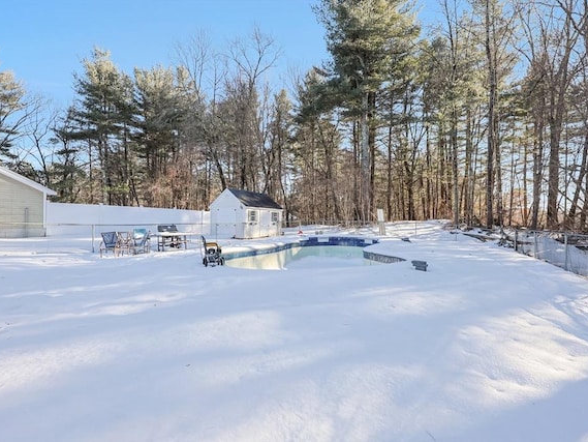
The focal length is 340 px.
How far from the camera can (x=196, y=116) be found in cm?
2289

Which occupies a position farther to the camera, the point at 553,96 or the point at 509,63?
the point at 509,63

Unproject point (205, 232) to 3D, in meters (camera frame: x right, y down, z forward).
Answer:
(-5.47, 0.70, 20.94)

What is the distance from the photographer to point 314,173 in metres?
25.9

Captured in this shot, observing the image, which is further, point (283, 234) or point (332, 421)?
point (283, 234)

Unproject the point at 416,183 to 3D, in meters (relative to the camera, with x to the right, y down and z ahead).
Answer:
(10.77, -3.25, 29.13)

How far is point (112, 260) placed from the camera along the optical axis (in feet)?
26.2

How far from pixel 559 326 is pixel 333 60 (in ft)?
63.0

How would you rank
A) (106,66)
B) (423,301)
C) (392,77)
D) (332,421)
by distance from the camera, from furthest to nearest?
1. (106,66)
2. (392,77)
3. (423,301)
4. (332,421)

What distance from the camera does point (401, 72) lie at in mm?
18688

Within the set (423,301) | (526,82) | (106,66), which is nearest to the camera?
(423,301)

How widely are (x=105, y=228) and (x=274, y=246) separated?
10.7 m

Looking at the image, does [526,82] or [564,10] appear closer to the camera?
[564,10]

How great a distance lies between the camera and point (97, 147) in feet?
81.3

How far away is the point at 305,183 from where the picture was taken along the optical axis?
85.2 ft

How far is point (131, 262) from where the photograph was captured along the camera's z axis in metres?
7.64

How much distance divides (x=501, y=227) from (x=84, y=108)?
26.0 m

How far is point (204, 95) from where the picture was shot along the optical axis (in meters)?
24.3

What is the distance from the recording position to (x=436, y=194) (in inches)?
1123

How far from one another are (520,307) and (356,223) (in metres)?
14.9

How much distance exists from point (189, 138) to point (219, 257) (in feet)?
57.6

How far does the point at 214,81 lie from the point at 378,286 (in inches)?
903

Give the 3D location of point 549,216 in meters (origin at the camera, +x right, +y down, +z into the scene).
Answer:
(9.32, -0.15, 12.03)
